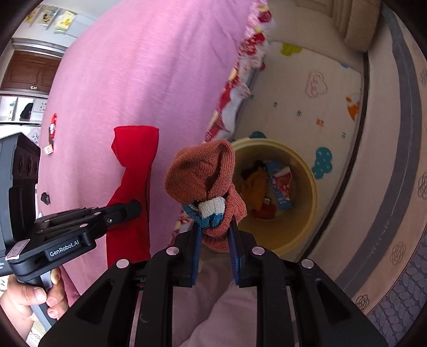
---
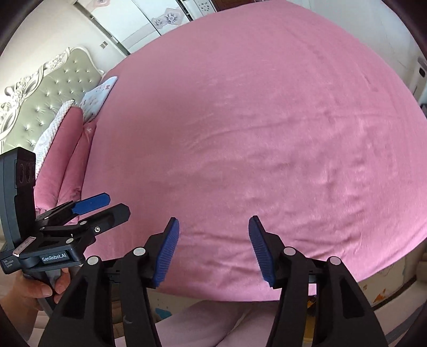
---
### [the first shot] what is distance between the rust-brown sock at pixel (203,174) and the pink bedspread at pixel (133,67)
21.1 centimetres

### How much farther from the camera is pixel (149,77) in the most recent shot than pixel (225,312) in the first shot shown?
43.8 centimetres

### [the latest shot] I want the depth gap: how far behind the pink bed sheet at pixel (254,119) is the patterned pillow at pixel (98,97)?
52.8 centimetres

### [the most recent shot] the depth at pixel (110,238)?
44.8 centimetres

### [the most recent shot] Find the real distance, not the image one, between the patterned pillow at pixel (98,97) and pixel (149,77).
57.0 centimetres

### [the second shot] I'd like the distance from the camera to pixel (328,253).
21.9 centimetres

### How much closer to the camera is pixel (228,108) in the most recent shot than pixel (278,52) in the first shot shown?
9.8 centimetres

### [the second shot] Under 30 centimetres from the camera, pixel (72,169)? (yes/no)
No

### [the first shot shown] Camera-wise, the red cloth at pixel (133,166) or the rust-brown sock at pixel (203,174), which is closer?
The rust-brown sock

